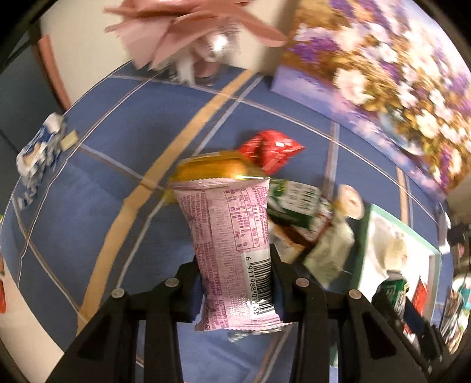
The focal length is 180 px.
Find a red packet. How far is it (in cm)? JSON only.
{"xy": [270, 149], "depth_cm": 20.4}
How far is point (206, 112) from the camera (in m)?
0.28
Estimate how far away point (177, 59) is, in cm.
23.5
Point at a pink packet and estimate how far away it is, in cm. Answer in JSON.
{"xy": [224, 211], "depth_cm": 9.1}
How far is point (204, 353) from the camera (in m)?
0.14
